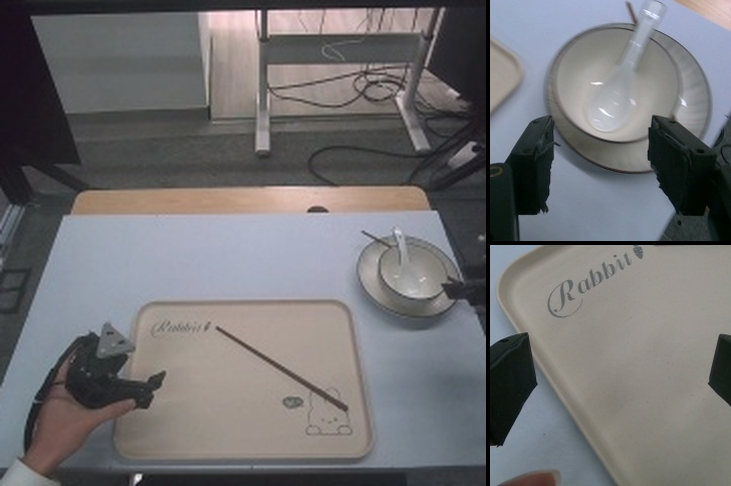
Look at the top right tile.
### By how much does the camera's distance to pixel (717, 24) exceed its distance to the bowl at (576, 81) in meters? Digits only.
0.11

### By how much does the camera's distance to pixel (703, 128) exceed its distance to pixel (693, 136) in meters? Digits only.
0.16

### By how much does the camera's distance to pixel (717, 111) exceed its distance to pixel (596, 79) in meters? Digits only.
0.05

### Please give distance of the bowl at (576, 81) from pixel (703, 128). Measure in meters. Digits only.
0.14

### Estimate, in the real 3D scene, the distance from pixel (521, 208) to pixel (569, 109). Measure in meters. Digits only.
0.14

